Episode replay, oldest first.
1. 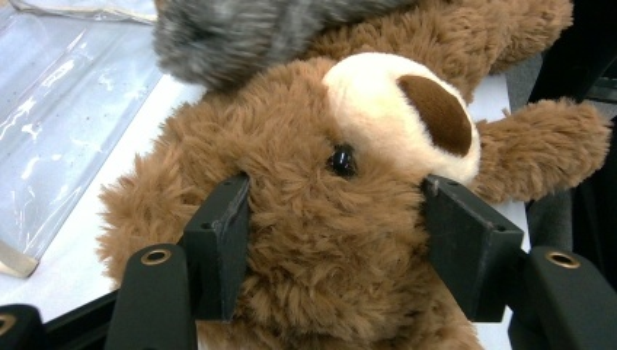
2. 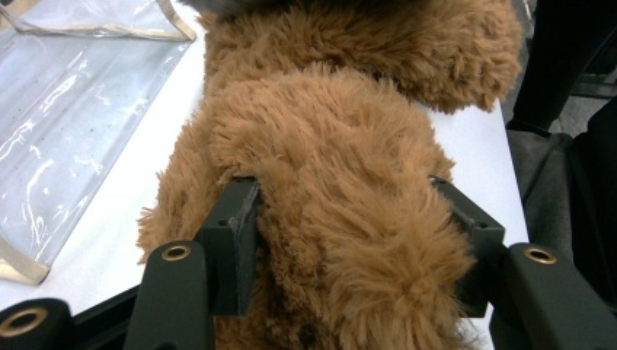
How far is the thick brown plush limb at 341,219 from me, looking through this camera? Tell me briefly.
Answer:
About 0.082m.
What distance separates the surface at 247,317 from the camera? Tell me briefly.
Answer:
Roughly 0.088m.
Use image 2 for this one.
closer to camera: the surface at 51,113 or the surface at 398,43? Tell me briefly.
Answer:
The surface at 398,43, I think.
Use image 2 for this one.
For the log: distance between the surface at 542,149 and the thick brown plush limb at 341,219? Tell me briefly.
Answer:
Somewhere around 0.379m.
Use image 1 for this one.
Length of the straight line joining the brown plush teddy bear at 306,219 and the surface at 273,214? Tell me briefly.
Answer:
They're about 0.010m apart.
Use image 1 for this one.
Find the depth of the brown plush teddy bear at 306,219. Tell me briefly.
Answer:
Around 0.088m.
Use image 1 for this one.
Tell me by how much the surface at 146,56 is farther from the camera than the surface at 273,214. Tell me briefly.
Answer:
0.197m, approximately.
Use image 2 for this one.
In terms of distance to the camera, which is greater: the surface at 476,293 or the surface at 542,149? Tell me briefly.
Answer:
The surface at 542,149 sits farther back.
